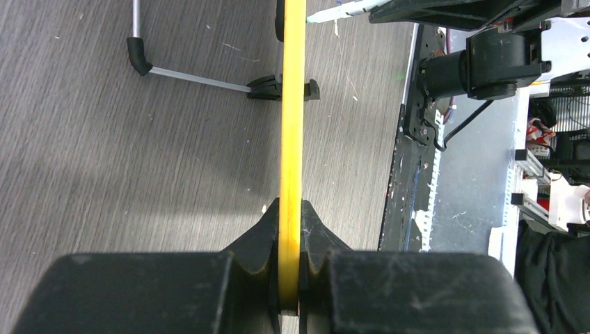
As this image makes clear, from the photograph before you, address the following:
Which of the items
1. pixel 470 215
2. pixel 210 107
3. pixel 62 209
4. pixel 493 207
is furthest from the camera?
pixel 493 207

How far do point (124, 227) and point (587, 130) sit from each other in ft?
12.463

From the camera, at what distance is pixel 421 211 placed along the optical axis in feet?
1.549

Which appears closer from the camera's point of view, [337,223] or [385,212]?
[337,223]

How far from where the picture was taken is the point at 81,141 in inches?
7.83

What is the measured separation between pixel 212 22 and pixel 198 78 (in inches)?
2.05

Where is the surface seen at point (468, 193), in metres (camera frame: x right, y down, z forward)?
(0.342, 0.047, 0.587)

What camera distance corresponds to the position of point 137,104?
0.723ft

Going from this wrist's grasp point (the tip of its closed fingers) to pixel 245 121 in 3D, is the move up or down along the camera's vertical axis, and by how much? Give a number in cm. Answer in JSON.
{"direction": "up", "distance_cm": 6.2}

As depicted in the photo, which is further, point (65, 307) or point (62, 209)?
point (62, 209)

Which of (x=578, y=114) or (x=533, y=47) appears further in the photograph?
(x=578, y=114)

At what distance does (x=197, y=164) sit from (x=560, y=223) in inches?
42.72

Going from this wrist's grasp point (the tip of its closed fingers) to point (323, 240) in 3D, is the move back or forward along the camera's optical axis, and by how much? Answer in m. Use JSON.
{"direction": "back", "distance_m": 0.059}

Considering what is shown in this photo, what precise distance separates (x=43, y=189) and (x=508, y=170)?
0.878 m

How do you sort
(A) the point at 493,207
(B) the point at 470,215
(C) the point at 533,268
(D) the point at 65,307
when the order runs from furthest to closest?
(C) the point at 533,268 → (A) the point at 493,207 → (B) the point at 470,215 → (D) the point at 65,307

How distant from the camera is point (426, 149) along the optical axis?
1.572 feet

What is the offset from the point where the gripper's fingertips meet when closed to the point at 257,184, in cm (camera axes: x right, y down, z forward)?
(-3.3, -0.3, 13.6)

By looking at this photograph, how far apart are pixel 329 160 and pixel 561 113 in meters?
3.653

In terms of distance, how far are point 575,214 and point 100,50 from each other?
1194 millimetres

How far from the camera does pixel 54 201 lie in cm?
19.0

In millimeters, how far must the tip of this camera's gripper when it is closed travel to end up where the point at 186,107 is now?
144

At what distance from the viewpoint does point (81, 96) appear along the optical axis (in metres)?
0.199

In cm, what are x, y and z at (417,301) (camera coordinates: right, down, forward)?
(1.2, 1.4, 3.0)

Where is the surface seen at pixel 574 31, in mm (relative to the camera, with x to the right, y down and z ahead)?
(303, -149, 323)

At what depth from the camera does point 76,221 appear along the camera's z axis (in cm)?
19.7

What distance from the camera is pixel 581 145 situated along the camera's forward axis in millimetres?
2679

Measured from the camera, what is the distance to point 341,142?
358mm
